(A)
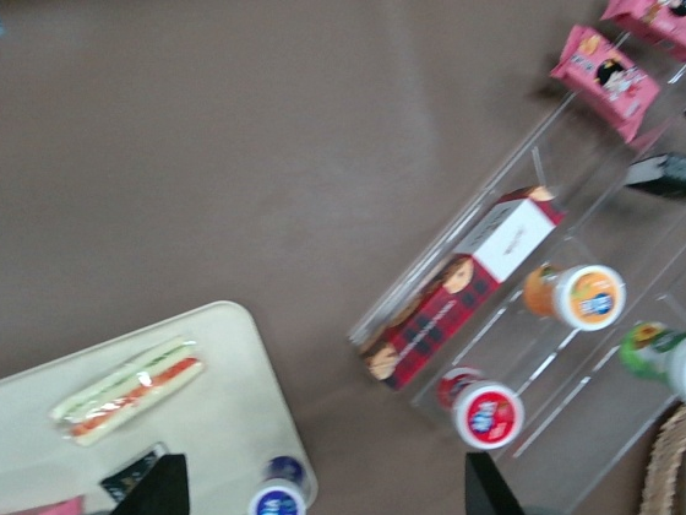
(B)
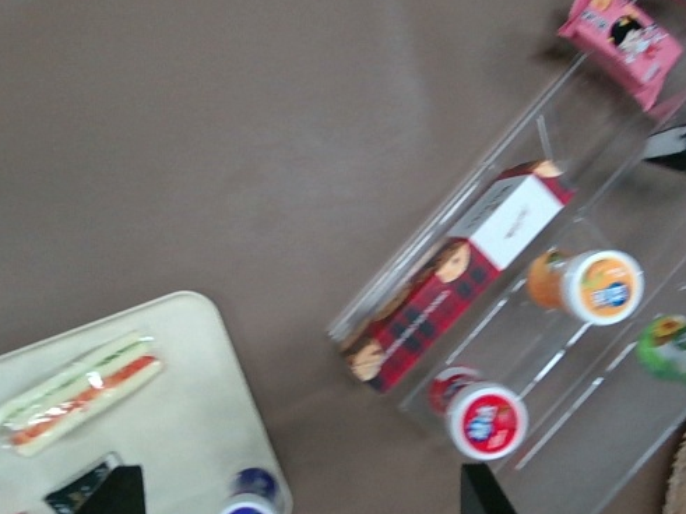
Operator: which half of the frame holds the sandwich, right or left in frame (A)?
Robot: left
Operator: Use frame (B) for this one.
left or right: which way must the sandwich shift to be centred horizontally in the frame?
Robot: right
